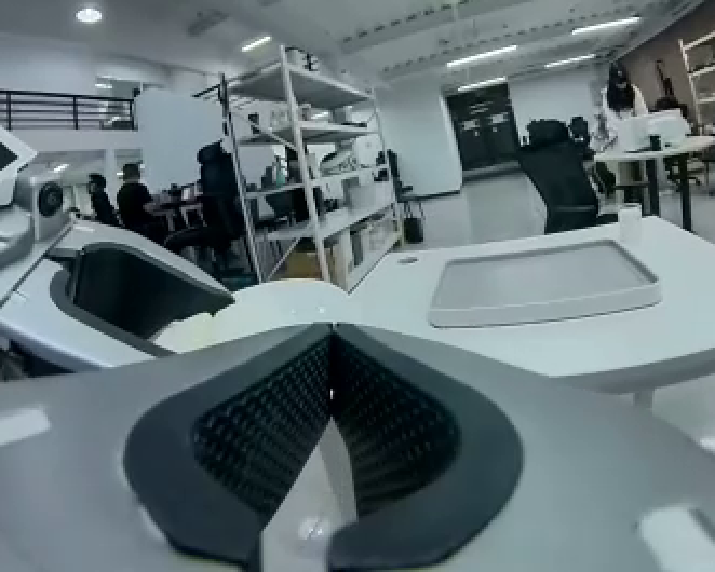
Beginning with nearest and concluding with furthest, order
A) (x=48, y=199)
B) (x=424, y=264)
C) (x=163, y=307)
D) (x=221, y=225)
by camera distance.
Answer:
(x=48, y=199) → (x=163, y=307) → (x=424, y=264) → (x=221, y=225)

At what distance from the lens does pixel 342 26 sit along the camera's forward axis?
9.934 feet

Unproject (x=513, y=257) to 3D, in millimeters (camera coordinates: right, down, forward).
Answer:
(322, -45, 653)

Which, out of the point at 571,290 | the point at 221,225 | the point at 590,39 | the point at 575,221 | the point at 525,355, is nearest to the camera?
the point at 525,355

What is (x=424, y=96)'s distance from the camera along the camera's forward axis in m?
4.369

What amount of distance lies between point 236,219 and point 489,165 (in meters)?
4.223

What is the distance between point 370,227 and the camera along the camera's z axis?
115.61 inches

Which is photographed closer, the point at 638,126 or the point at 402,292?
the point at 402,292

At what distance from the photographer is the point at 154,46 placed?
4313mm

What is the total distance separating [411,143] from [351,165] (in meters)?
2.222

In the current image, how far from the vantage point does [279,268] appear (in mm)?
2213

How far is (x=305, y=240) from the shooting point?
2.203 m

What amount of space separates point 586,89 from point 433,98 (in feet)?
8.938

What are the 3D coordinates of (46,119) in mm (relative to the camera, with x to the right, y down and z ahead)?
(-6030, -2671, 4174)

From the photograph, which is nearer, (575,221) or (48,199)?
(48,199)

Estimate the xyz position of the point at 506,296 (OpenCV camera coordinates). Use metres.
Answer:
(0.239, 0.026, 0.521)

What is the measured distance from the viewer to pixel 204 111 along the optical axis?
5.868 meters

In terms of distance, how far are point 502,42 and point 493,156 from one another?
183.9 centimetres

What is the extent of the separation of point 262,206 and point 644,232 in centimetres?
294.9

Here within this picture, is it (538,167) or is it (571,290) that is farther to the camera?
(538,167)

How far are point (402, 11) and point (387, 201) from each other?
2309 millimetres

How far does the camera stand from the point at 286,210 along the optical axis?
123.66 inches

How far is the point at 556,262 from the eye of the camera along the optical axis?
0.577m
